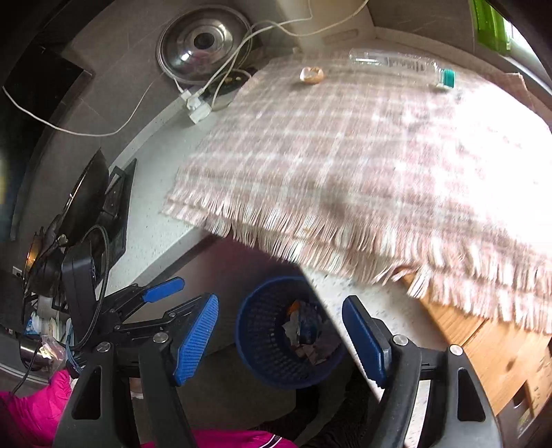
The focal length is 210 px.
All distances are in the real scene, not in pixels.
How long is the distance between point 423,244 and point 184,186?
0.332 metres

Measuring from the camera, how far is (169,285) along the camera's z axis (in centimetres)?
22.7

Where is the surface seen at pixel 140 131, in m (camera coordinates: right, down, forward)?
(-0.476, -0.369, 0.547)

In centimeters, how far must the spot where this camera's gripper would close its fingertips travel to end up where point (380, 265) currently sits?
8.1

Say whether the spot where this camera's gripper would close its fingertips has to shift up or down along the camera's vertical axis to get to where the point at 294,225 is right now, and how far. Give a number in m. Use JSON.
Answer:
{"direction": "up", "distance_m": 0.049}

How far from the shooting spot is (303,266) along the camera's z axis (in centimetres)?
18.7

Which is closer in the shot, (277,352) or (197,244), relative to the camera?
(197,244)

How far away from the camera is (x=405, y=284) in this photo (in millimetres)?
139

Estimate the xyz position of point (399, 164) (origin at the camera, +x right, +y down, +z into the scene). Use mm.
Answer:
(114, -69, 169)

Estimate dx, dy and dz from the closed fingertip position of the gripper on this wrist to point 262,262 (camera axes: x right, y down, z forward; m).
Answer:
(-0.034, 0.014, 0.308)

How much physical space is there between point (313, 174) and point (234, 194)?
10.2 cm

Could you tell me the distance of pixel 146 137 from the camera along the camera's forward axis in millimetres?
571

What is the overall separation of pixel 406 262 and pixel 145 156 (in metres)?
0.674

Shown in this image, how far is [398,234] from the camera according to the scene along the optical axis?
0.147 m

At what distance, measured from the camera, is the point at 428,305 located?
0.395 feet

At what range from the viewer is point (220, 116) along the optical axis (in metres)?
0.396

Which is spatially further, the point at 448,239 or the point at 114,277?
the point at 114,277

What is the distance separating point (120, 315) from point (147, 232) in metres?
0.183

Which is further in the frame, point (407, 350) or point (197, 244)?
point (197, 244)

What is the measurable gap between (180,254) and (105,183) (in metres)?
0.370

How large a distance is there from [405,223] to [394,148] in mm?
88

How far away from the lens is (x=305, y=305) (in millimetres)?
563

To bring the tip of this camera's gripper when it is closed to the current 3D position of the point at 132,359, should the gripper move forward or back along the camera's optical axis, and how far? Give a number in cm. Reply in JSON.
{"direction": "back", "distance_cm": 7.3}

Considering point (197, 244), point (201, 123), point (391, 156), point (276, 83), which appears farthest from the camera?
point (201, 123)

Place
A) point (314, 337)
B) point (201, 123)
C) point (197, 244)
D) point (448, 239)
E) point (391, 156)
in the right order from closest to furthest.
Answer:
point (448, 239) < point (391, 156) < point (197, 244) < point (201, 123) < point (314, 337)

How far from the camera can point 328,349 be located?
0.459 m

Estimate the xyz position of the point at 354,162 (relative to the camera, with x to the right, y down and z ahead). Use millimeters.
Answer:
(76, -76, 194)
